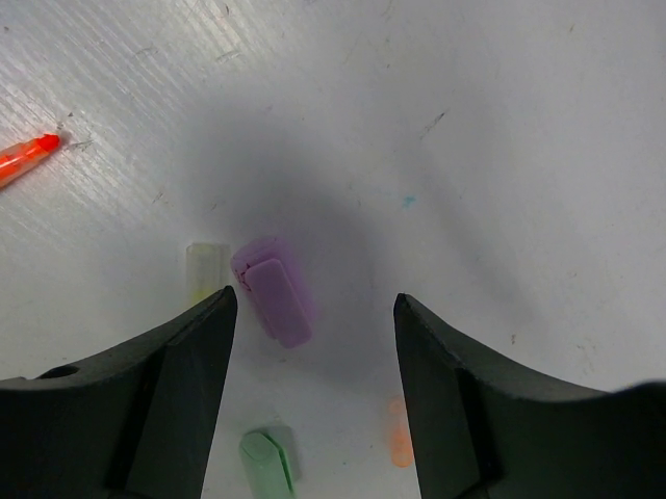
The distance from the gripper fingertips to the orange cap at pixel (399, 435) is what?
=> approximately 12.1 cm
If the gripper moves 2 cm in the direction it points, is it still short of the purple cap at pixel (273, 289), or not? Yes or no?
=> no
The orange pen, the pale yellow cap at pixel (206, 270): which is nearer to the fingertips?
=> the pale yellow cap
How far the fingers are from the green cap at pixel (269, 464)?
=> approximately 9.3 cm
teleop check: sideways distance from claw to the purple cap at pixel (273, 289)?
=> left by 1.7 cm
